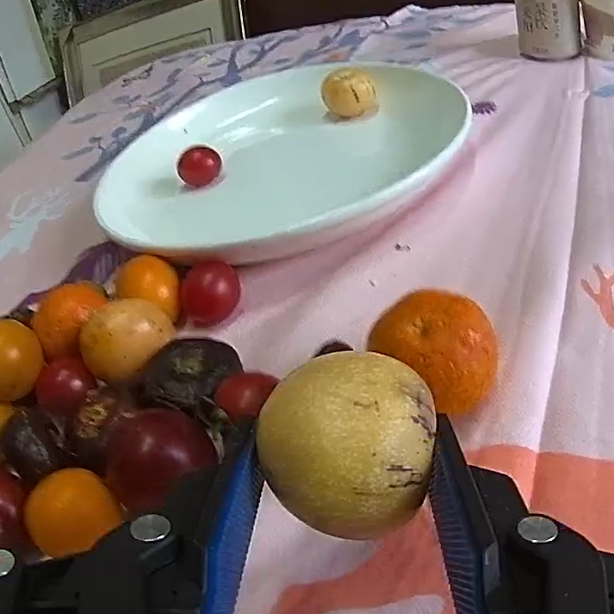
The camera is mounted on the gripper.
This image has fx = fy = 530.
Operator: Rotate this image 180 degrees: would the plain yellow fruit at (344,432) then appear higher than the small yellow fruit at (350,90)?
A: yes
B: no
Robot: A
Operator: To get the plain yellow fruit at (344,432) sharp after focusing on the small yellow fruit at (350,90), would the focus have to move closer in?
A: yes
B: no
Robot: A
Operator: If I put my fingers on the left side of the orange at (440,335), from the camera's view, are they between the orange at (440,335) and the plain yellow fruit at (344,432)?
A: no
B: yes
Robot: B
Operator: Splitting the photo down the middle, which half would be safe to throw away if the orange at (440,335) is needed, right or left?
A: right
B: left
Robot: B
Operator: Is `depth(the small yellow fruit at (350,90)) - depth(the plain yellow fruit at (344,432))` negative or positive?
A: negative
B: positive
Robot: B
